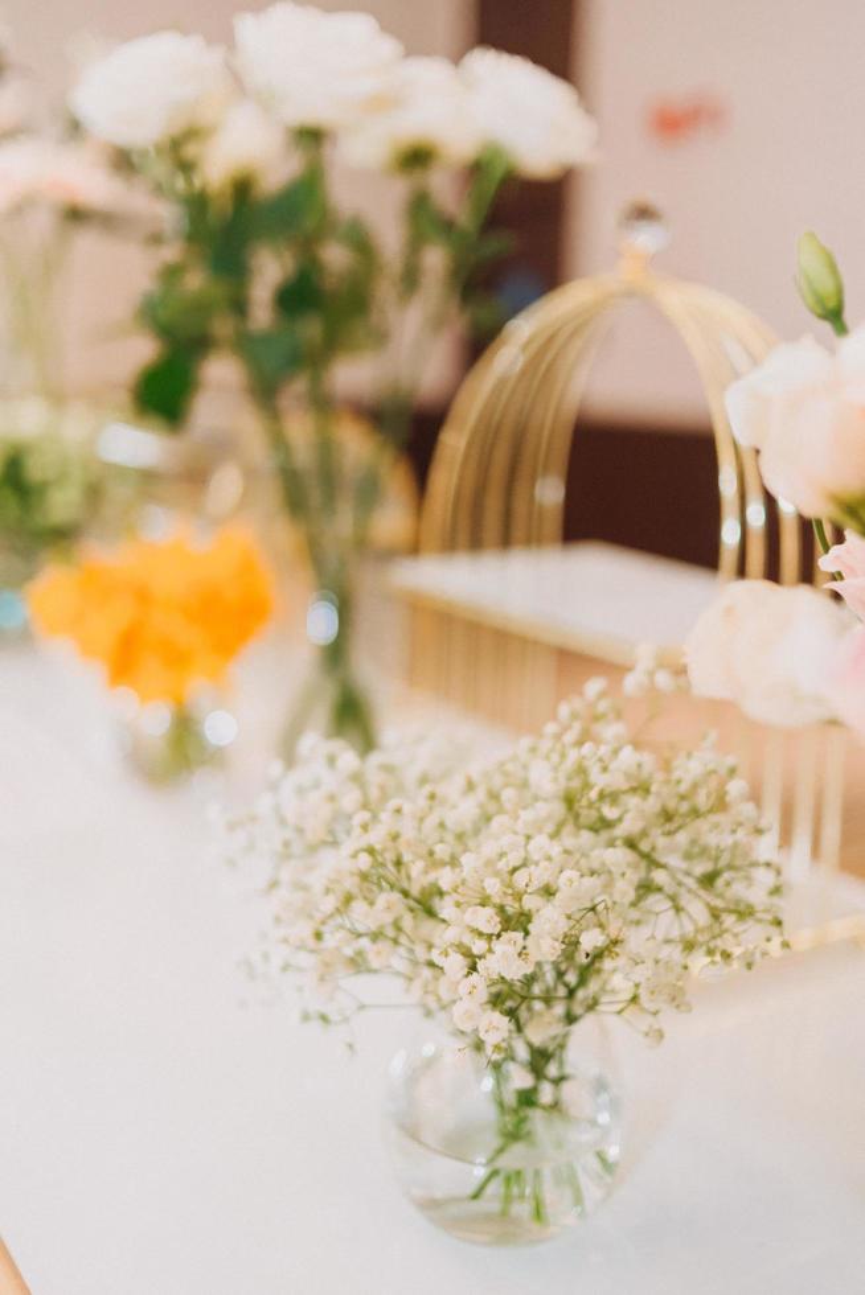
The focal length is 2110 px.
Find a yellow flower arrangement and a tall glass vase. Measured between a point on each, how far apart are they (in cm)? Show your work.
Yellow flower arrangement: at (158, 609), depth ≈ 108.2 cm
Tall glass vase: at (332, 559), depth ≈ 115.3 cm
Offset across the image ≈ 9.1 cm
Depth offset = 115.3 - 108.2 = 7.1 cm
Distance = √(offset across the image² + depth offset²) = √(9.1² + 7.1²) = 11.5 cm
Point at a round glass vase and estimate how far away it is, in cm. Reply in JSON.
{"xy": [497, 1145], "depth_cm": 77.4}
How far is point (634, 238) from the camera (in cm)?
98.8
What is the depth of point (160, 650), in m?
1.09
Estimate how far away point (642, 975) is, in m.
0.73
